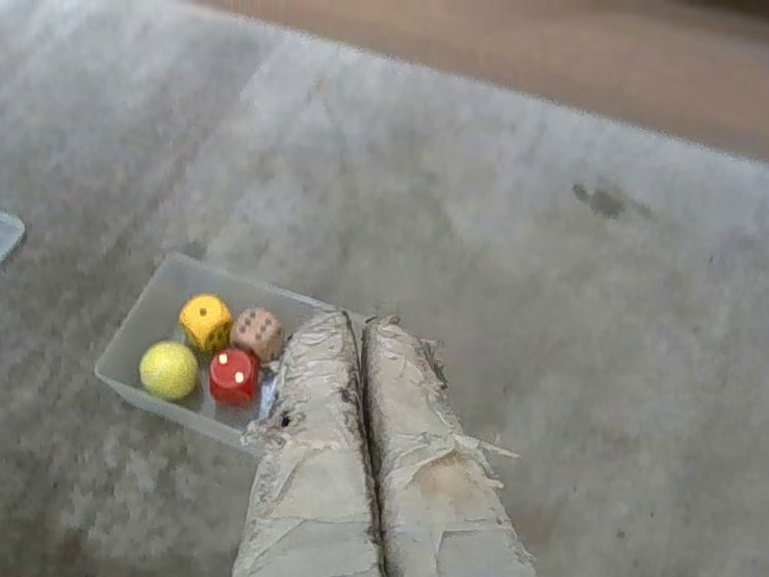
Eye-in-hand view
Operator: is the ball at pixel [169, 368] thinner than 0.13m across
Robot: Yes
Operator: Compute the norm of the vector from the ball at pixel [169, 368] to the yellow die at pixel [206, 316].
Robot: About 0.078m.
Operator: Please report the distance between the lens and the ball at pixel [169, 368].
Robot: It's 0.734m away.
